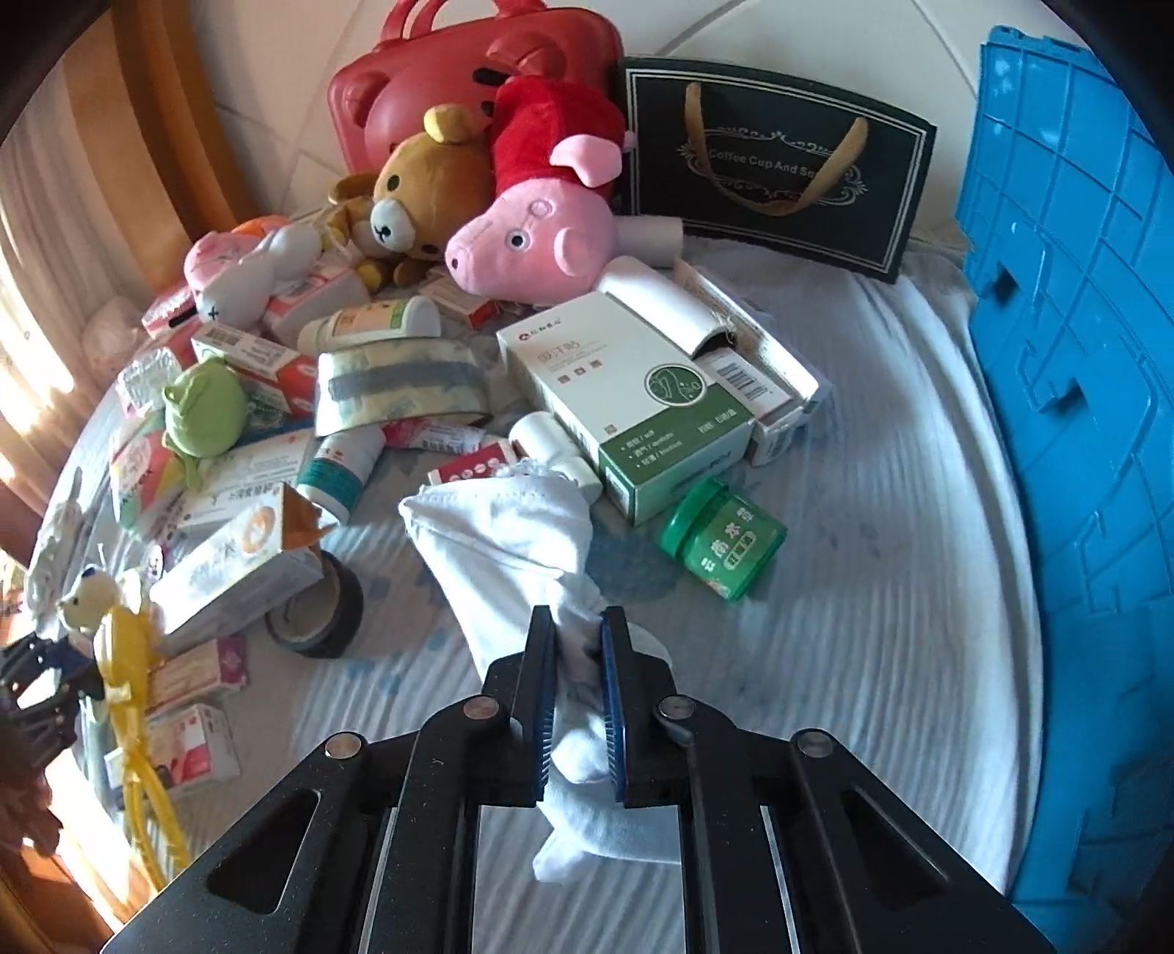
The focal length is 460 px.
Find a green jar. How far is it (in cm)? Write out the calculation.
Position in the image: (715, 531)
Opposite edges: (693, 573), (747, 501)
Size in the image = √((747 − 693)² + (573 − 501)²) = 90 px
Physical size ≈ 3.7 cm
Distance from the camera = focal length × physical size ÷ size in the image = 460 × 3.7 ÷ 90 = 18.9 cm
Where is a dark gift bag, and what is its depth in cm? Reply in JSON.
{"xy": [800, 166], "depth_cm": 27.0}
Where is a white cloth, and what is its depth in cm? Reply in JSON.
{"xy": [503, 544], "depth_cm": 14.0}
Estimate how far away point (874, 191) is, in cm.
25.9
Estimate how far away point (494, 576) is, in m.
0.135
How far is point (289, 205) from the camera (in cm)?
62.4
